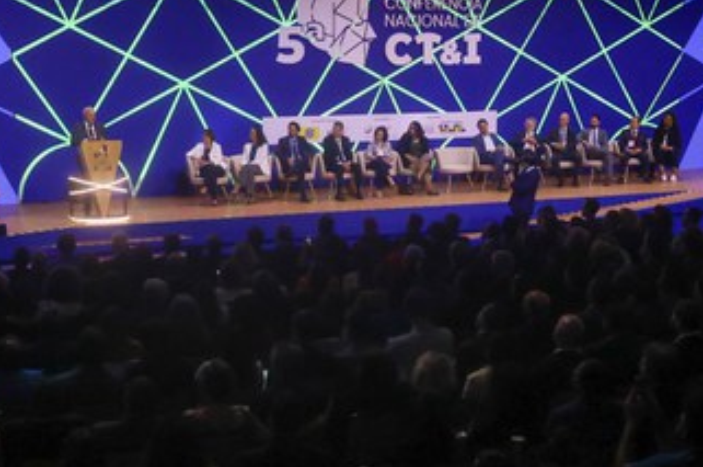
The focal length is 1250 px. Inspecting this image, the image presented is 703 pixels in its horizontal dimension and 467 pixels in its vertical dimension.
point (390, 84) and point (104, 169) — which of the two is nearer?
point (104, 169)

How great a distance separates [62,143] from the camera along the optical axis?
1533 cm

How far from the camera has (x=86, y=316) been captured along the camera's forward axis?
6.33 m

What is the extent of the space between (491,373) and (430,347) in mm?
1038

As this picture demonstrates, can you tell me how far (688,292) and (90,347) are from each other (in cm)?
357

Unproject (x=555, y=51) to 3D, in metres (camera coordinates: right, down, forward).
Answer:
(2.88, -2.57, 18.11)

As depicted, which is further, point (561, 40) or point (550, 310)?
point (561, 40)

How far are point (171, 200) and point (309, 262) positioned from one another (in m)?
8.01

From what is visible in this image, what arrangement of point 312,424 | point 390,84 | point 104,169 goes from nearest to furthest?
point 312,424
point 104,169
point 390,84

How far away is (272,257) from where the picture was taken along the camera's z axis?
7.94 m

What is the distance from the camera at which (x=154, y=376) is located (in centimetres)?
544

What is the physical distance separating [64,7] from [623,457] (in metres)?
12.1

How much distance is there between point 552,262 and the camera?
24.9 ft

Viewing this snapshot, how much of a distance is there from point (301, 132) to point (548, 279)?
28.6 feet

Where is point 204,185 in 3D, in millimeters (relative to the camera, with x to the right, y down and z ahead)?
(-1770, -576, 15024)

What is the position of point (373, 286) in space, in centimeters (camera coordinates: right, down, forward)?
(13, 32, 759)

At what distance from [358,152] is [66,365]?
34.8ft

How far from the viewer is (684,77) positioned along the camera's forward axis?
62.2 feet

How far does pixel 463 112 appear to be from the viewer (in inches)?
696

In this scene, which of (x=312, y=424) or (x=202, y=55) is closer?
(x=312, y=424)

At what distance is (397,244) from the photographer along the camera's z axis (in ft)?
27.5

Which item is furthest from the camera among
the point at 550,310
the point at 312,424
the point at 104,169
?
the point at 104,169

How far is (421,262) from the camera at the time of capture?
770 centimetres
